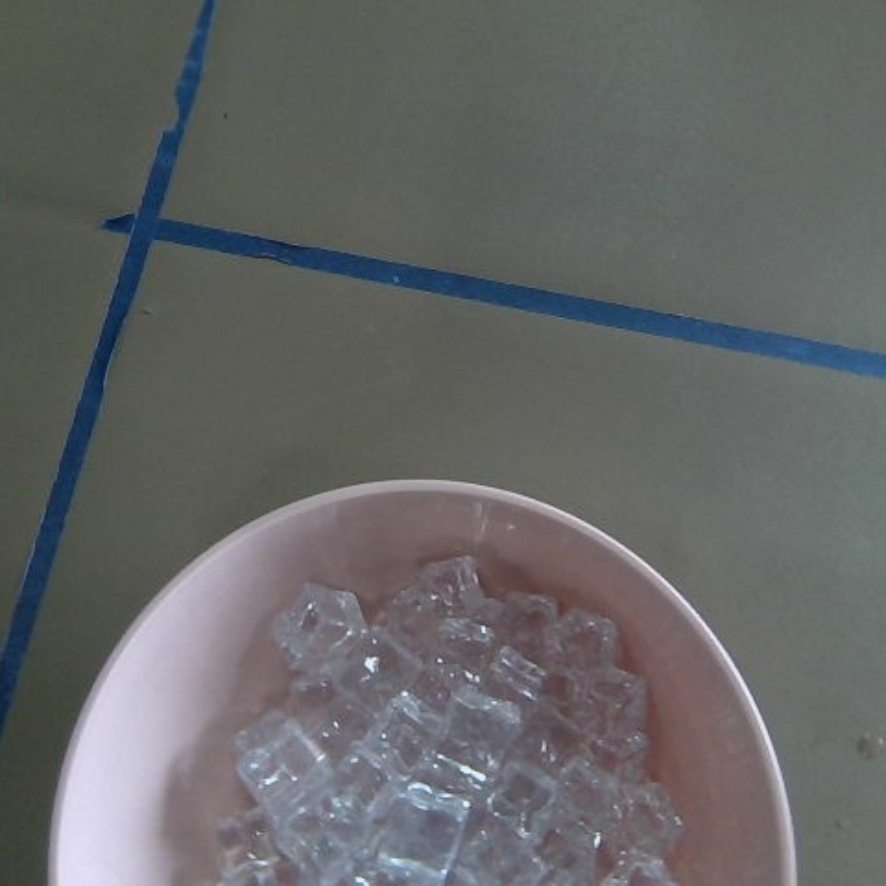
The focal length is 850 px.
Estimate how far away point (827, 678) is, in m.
0.326
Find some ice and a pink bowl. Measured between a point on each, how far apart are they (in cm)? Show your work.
Ice: pixel (320, 628), depth ≈ 30.2 cm
Pink bowl: pixel (146, 783), depth ≈ 27.5 cm
Offset in the image plane ≈ 6.8 cm
Depth offset = 30.2 - 27.5 = 2.7 cm
Distance = sqrt(offset in the image plane^2 + depth offset^2) = sqrt(6.8^2 + 2.7^2) = 7.3 cm
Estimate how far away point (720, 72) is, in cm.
37.3
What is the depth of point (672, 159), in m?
0.367
